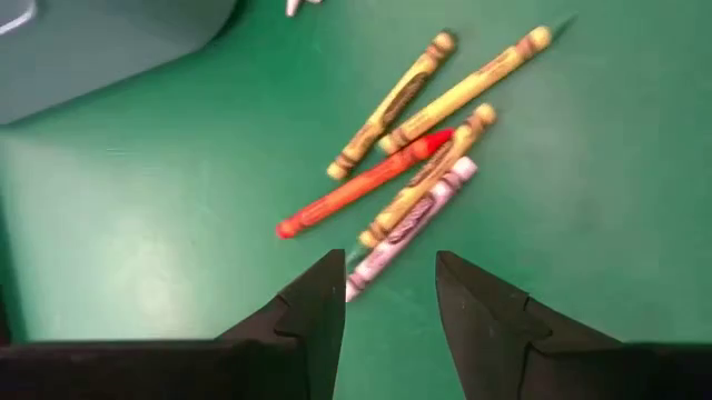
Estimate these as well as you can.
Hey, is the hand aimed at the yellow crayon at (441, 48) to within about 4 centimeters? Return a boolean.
False
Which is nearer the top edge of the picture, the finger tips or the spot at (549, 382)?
The finger tips
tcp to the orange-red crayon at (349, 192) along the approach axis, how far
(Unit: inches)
2.3 inches
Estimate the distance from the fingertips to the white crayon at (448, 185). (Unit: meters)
0.054 meters
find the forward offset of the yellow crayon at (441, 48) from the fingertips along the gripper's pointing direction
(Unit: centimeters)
6.6 centimeters
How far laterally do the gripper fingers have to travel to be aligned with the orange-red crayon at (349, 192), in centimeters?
1.5 centimeters left
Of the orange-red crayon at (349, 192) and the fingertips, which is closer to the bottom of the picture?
The fingertips
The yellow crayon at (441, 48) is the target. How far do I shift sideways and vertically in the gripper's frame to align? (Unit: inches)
0.9 inches right, 2.6 inches up
